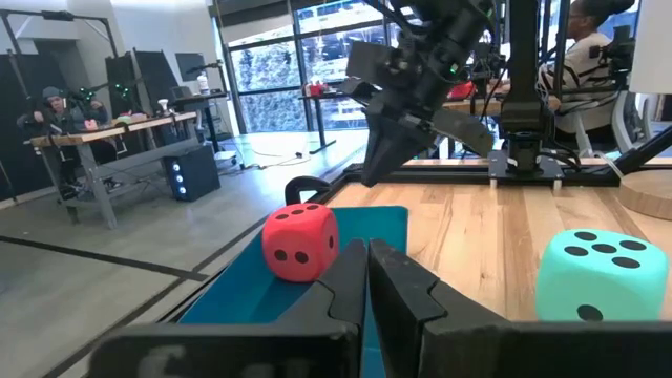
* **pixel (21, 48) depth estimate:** 358.1 cm.
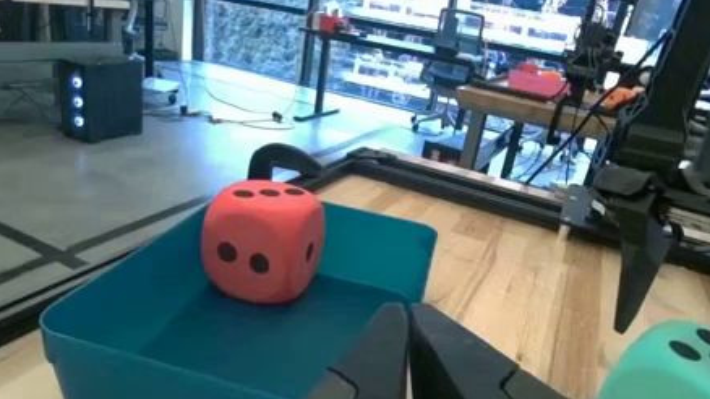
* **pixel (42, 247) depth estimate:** 210.0 cm.
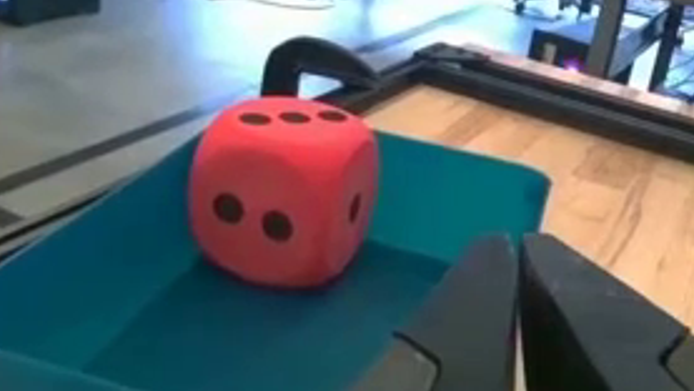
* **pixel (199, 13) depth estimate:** 399.1 cm.
